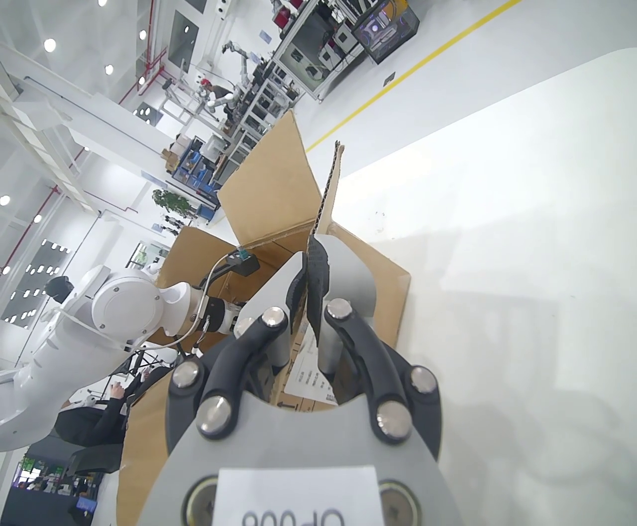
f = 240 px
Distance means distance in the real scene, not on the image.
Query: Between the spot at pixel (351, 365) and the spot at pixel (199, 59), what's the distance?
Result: 771.4 cm
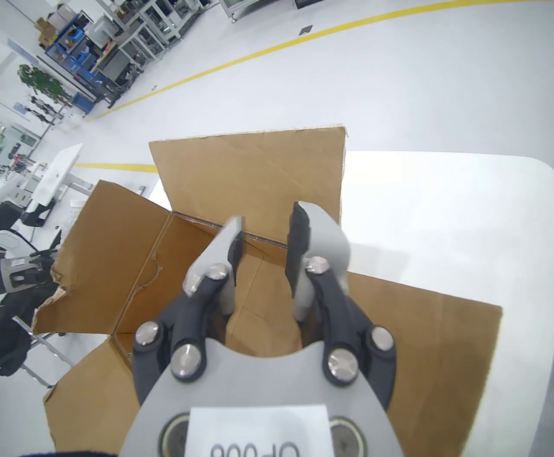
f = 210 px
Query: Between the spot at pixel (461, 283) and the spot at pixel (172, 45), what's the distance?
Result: 556.4 cm
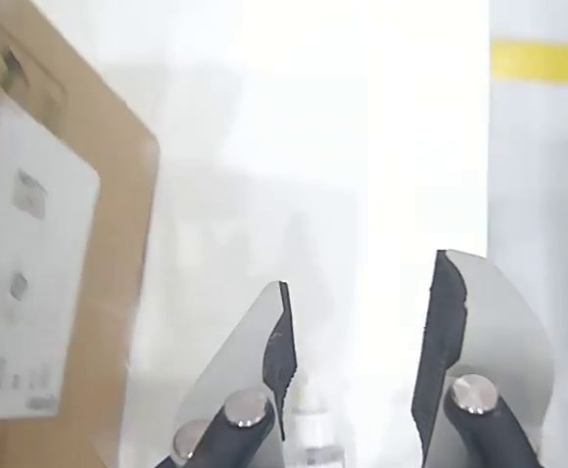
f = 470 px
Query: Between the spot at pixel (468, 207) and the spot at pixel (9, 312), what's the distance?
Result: 25.9 cm
